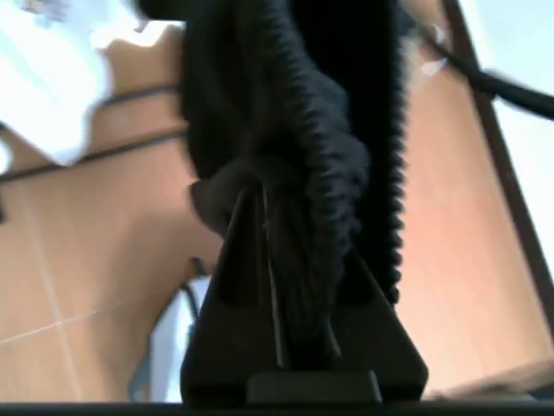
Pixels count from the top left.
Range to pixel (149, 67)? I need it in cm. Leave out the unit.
124.6
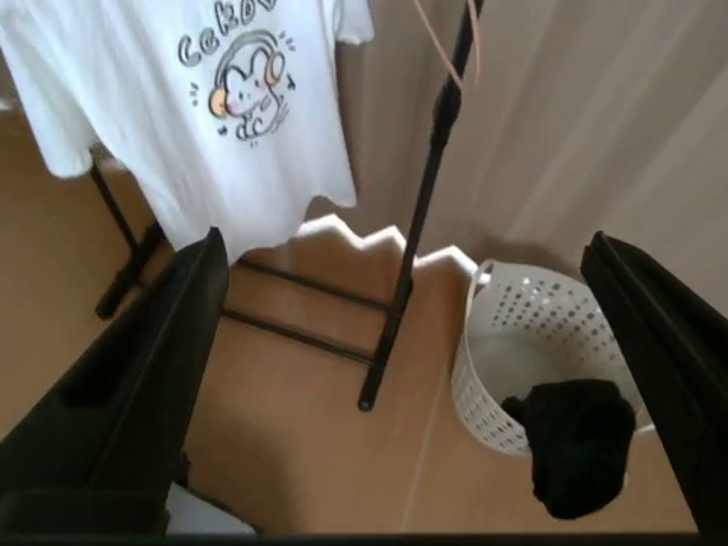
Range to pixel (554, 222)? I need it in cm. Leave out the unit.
118.6
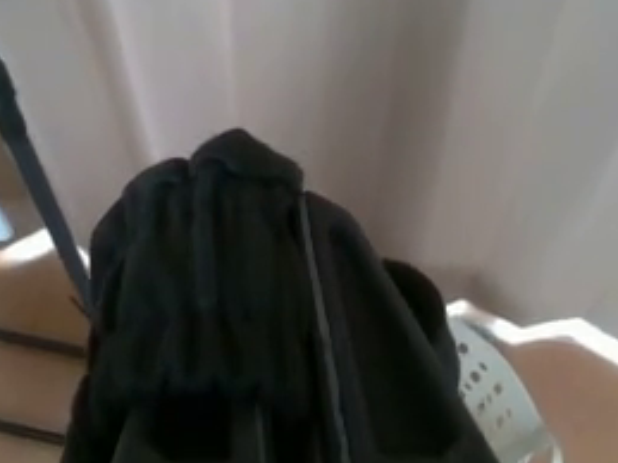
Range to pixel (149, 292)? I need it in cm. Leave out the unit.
8.6
